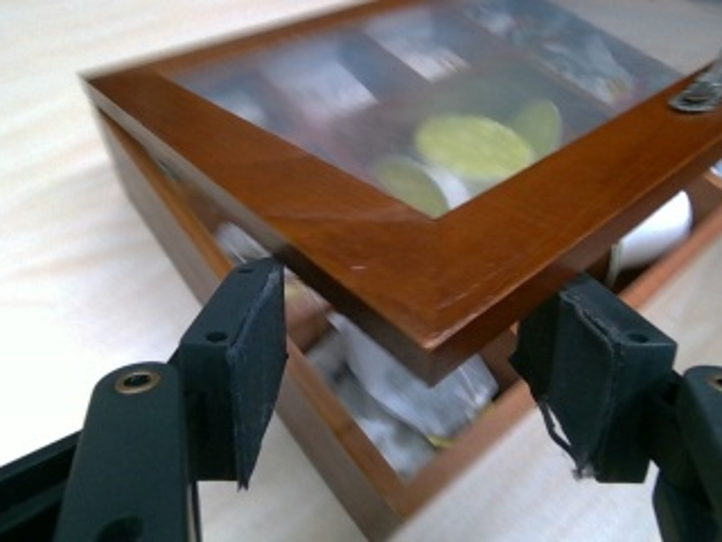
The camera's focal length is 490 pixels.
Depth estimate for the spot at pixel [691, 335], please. That's 21.7 centimeters.
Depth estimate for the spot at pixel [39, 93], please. That's 27.6 centimeters.
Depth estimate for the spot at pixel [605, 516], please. That's 16.8 centimeters.
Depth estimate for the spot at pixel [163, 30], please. That's 32.8 centimeters.
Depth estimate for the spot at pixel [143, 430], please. That's 5.8 centimeters.
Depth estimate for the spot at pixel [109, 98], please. That's 18.5 centimeters.
